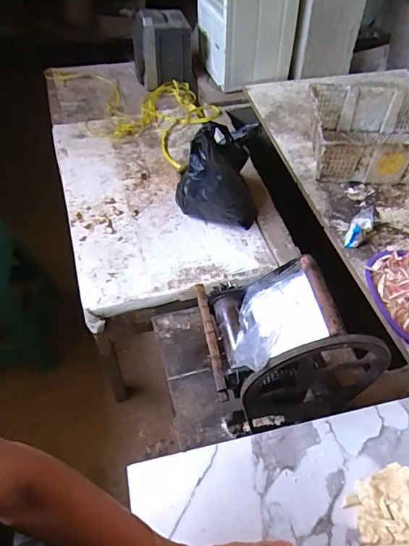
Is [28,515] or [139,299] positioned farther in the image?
[139,299]

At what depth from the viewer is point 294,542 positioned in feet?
1.816

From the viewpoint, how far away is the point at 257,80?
1740mm

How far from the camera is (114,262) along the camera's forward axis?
118.3cm

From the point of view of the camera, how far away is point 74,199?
134.2cm

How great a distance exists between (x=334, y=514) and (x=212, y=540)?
0.174m

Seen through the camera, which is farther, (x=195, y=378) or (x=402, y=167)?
(x=402, y=167)

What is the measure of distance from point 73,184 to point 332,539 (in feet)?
4.019

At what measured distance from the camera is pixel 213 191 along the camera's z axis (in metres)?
1.179

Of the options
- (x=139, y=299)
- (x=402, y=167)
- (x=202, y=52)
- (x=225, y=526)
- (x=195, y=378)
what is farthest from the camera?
(x=202, y=52)

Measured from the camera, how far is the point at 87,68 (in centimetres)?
184.2

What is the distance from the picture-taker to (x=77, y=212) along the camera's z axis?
1.305 meters

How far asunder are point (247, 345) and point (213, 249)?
0.576 metres

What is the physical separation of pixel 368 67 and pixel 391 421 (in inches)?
77.77

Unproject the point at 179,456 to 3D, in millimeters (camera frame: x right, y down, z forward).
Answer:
(-38, 276, 630)

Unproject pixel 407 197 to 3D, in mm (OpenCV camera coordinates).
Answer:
(656, -243, 1344)

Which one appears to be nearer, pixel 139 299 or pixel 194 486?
pixel 194 486

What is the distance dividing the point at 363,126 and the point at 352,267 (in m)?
0.652

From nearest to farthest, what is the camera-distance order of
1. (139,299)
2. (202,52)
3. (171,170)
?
(139,299)
(171,170)
(202,52)

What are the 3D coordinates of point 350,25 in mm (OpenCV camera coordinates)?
(588, -995, 1716)

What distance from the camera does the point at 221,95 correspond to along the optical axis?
5.782 ft

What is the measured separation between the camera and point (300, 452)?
0.629 meters

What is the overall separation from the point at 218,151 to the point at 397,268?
1.825 feet
